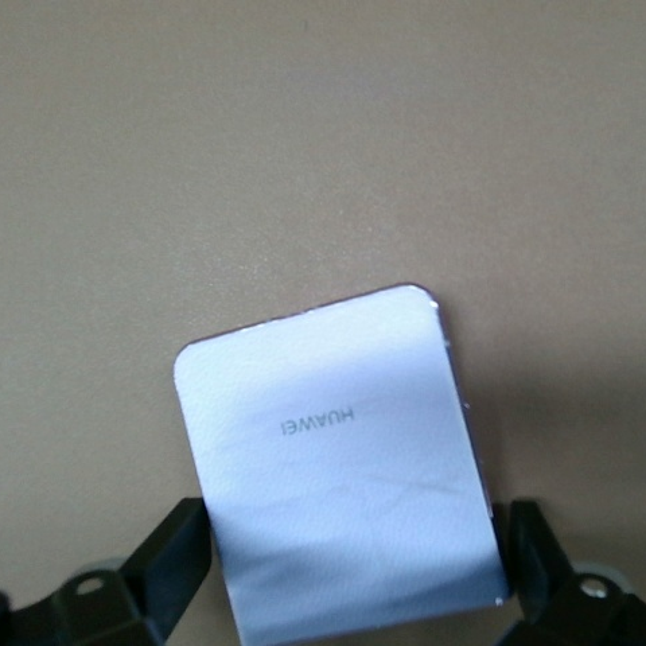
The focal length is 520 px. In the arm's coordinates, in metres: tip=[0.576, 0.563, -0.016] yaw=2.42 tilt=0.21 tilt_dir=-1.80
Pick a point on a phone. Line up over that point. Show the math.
Phone: pixel (335, 458)
Where the gripper would land: (364, 514)
Gap right in the picture ~ -0.003 m
Gap up in the picture ~ 0.023 m
Picture right, in the arm's axes = (cos(yaw), sin(yaw)) = (cos(2.42), sin(2.42)) = (-0.751, 0.661)
Picture up, in the arm's axes = (-sin(yaw), cos(yaw)) = (-0.661, -0.751)
Move = gap right * picture right + gap up * picture up = -0.003 * (-0.751, 0.661) + 0.023 * (-0.661, -0.751) = (-0.013, -0.019) m
Goal = tip + move = (0.576, 0.563) + (-0.013, -0.019) = (0.563, 0.544) m
Distance to move = sqrt((-0.013)**2 + (-0.019)**2) = 0.023 m
Lined up before the move (within 0.02 m)? 0.023 >= 0.02, so no
